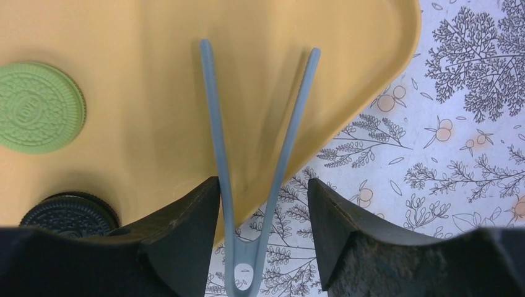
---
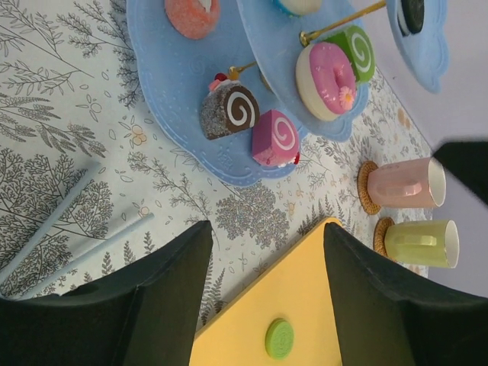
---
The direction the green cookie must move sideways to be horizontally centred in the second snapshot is left.
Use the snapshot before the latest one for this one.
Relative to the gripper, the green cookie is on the left.
